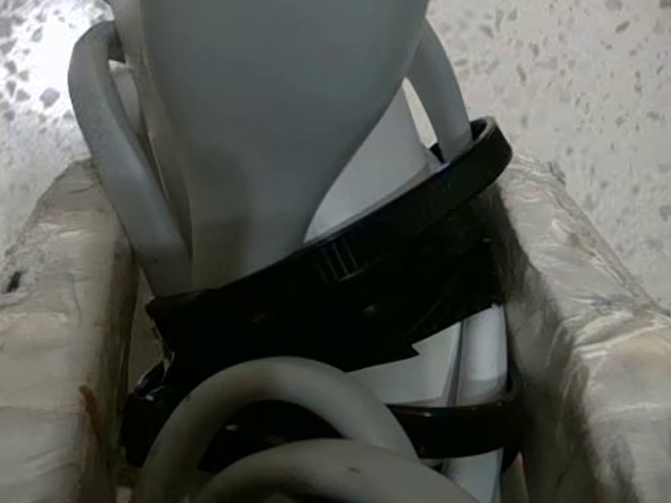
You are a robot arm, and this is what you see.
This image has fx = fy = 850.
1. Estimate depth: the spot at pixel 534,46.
I'd say 21.7 cm.
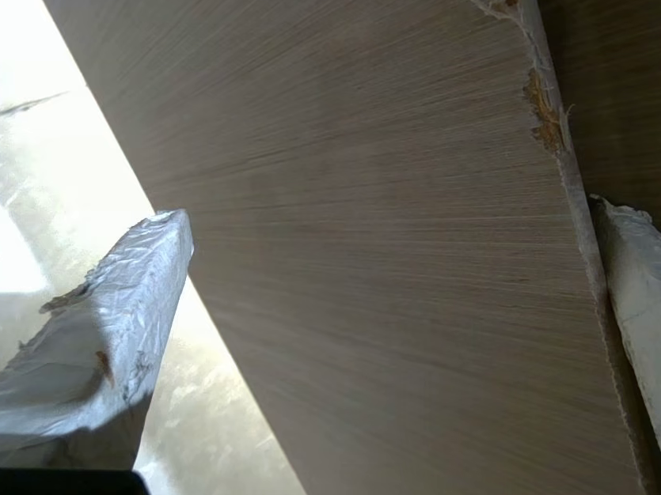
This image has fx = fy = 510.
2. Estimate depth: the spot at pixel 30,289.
I'd say 40.3 cm.
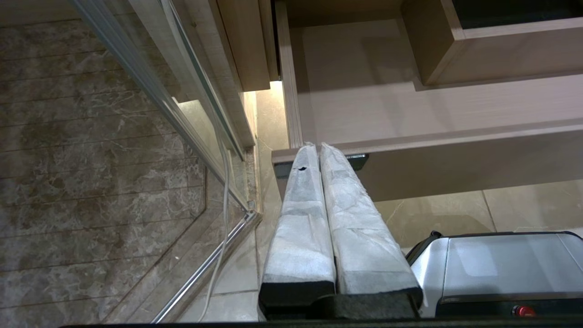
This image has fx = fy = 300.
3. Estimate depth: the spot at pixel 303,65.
I'd say 57.0 cm.
